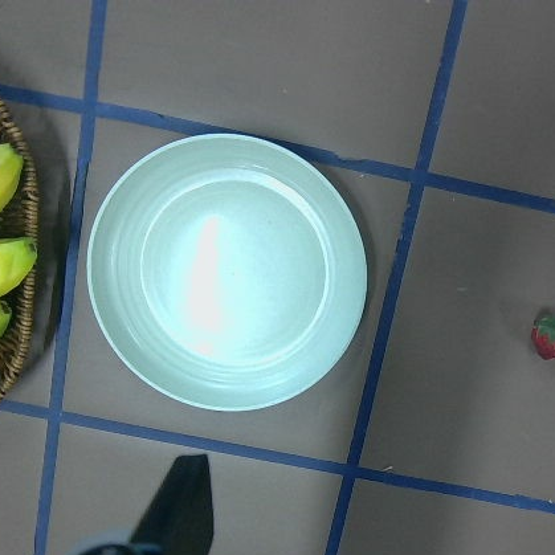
Question: Can the hand, opened 8.3 centimeters, get around the plate at <227, 264>?
Answer: No.

